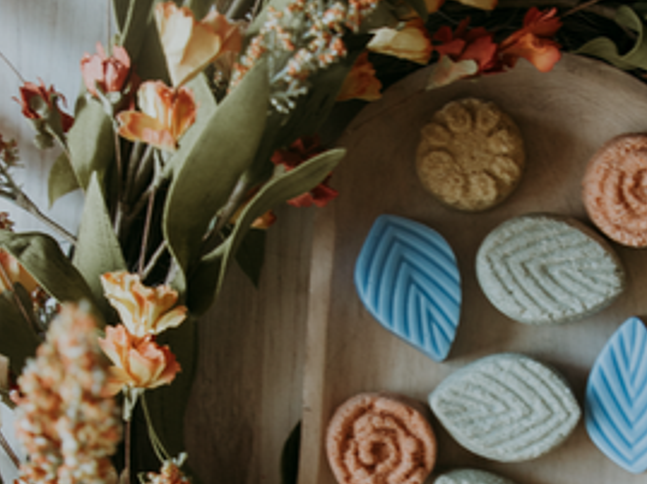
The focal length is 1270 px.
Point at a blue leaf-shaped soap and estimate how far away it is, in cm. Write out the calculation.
Location: (633, 400)
Edges: (633, 319), (636, 473)
Size in pixels = sqrt((636 - 633)^2 + (473 - 319)^2) = 154 px
Actual size: about 5.8 cm
Depth = focal length * actual size / size in pixels = 1270 * 5.8 / 154 = 47.8 cm
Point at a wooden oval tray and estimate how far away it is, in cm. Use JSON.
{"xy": [556, 482], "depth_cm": 49.3}
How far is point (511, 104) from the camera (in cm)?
47.6
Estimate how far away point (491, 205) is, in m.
0.47
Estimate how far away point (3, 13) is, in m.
0.49
